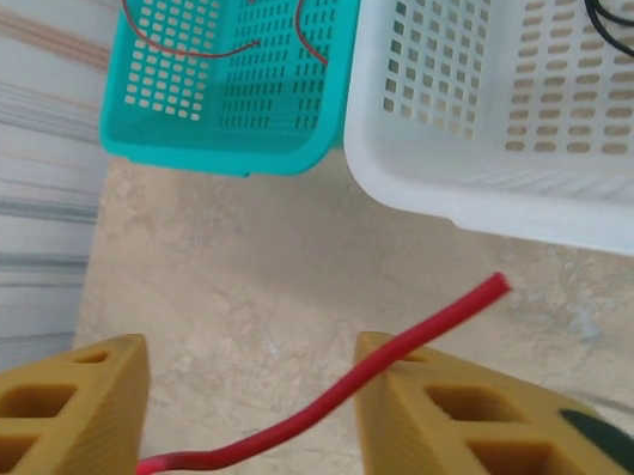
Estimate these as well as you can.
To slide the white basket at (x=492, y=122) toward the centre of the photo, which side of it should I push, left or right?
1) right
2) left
1
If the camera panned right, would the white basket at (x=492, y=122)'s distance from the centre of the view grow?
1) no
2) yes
1
